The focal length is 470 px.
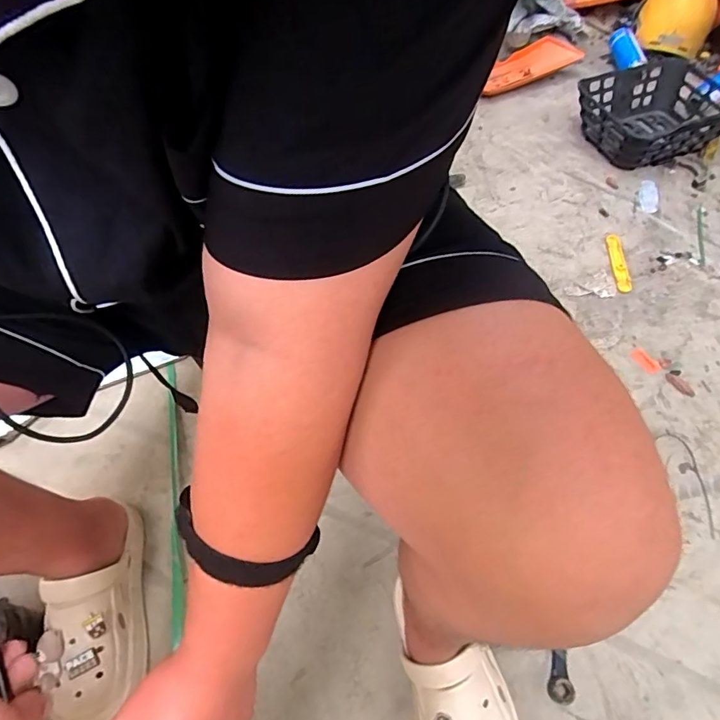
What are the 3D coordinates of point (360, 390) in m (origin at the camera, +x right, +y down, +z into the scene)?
(0.001, 0.017, 0.251)

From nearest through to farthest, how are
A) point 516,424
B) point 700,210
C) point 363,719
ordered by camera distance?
1. point 516,424
2. point 363,719
3. point 700,210

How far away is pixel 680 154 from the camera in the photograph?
1.013m

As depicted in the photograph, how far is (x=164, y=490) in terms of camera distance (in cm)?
74.2

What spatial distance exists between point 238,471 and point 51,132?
0.182 metres

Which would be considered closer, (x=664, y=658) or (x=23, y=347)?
(x=23, y=347)

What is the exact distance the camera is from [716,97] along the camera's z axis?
3.306 feet

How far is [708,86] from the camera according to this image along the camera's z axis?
3.316 feet

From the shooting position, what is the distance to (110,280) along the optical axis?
0.264m

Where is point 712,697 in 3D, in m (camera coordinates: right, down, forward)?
(0.441, 0.422, 0.558)

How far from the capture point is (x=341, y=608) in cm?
64.7

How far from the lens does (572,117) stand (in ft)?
3.696

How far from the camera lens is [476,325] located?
22.3 centimetres

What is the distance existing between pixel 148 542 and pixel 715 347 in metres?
0.977

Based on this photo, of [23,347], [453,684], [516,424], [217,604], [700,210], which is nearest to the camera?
[516,424]

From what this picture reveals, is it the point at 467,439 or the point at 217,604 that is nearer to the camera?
the point at 467,439

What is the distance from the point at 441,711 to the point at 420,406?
0.460m

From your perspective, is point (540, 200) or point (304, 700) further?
point (540, 200)

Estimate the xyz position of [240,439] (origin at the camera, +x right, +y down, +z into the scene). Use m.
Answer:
(-0.058, 0.040, 0.238)

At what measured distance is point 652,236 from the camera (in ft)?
3.032

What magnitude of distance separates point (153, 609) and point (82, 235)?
0.586 meters

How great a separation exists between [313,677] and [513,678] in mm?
255

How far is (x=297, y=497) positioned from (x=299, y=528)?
0.027 metres
